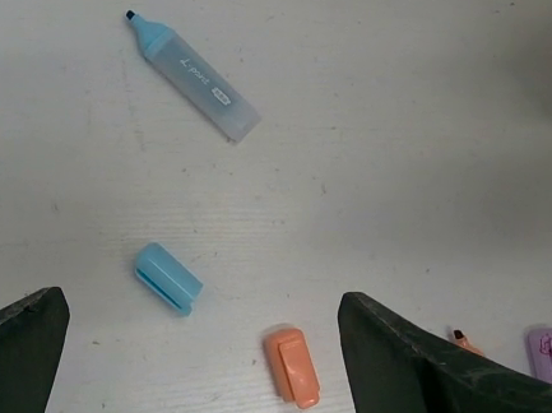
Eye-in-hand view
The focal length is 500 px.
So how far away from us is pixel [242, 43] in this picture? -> 0.331 m
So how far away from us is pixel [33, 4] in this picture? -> 0.294 m
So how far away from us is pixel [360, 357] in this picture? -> 0.129 m
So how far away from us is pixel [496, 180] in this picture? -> 0.372 m
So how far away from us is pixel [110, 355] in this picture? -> 0.274 m
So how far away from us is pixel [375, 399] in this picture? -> 0.116 m
